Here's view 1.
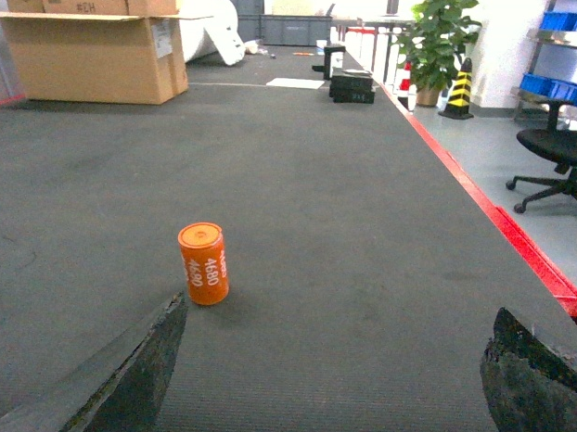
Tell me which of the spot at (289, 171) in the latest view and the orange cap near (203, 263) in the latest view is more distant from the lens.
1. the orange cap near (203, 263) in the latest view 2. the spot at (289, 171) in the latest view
2
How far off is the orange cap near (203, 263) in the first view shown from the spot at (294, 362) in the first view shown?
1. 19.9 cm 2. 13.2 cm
2
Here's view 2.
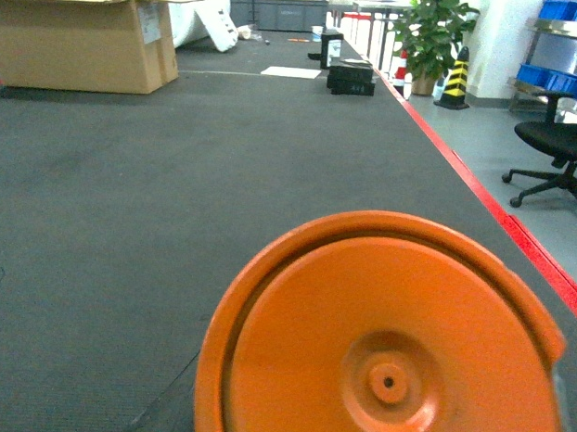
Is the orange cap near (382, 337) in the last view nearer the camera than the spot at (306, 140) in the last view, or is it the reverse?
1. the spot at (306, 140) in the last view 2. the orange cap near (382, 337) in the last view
2
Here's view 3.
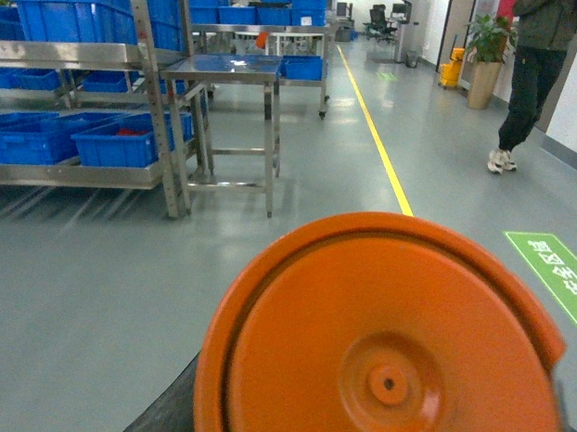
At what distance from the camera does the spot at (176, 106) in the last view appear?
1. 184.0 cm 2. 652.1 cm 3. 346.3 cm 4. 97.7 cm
1
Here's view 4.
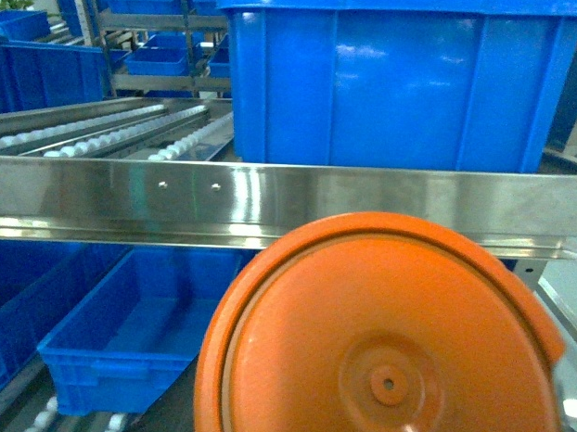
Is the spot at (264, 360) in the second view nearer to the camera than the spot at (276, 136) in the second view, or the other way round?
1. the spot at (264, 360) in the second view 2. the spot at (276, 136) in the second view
1
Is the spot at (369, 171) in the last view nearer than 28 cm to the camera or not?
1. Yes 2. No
2
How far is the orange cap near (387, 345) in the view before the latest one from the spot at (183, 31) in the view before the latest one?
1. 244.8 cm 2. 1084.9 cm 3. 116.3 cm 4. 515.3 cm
1
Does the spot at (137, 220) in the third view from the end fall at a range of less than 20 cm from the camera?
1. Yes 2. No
2
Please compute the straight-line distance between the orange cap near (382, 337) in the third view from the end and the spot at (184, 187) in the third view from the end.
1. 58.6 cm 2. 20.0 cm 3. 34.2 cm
1
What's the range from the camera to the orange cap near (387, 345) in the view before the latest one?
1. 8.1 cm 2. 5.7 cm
1
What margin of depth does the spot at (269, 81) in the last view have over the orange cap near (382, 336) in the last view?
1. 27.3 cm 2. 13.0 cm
1
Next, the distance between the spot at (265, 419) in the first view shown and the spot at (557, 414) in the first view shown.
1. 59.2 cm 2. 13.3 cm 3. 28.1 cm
3
